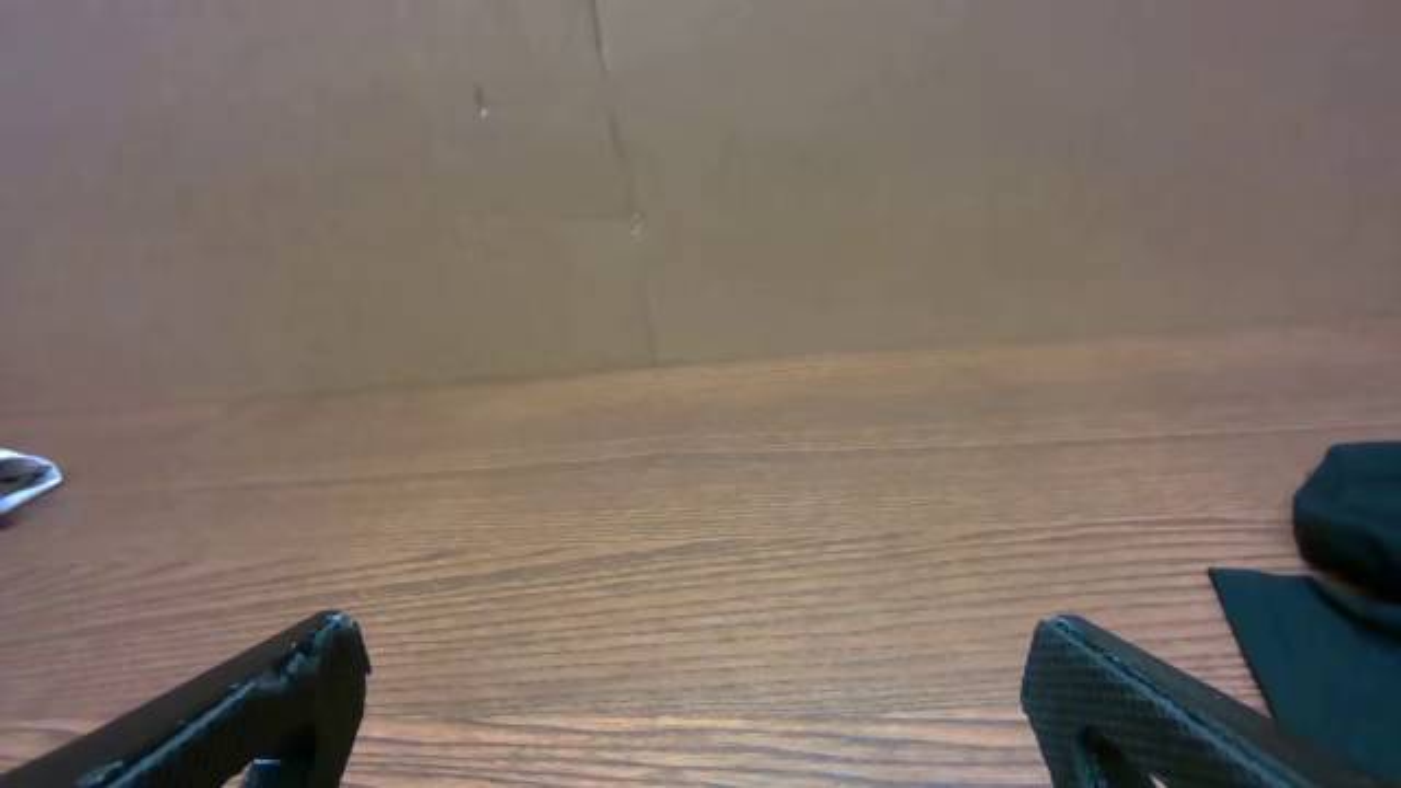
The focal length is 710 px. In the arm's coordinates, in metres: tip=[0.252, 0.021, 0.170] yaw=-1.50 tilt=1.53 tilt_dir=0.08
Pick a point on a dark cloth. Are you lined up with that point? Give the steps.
Dark cloth: at (1316, 631)
Going straight down, the gripper lands: below the picture
Offset right in the picture ≈ 0.243 m
Offset up in the picture ≈ 0.155 m
Picture right, in the arm's axes = (cos(yaw), sin(yaw)) = (cos(-1.50), sin(-1.50)) = (0.071, -0.997)
Picture up, in the arm's axes = (-sin(yaw), cos(yaw)) = (0.997, 0.071)
Move = offset right * picture right + offset up * picture up = 0.243 * (0.071, -0.997) + 0.155 * (0.997, 0.071) = (0.172, -0.231) m
Goal = tip + move = (0.252, 0.021) + (0.172, -0.231) = (0.424, -0.210) m
Length of the move = sqrt(0.172^2 + (-0.231)^2) = 0.288 m
Lined up (within 0.02 m)? 0.288 >= 0.02, so no
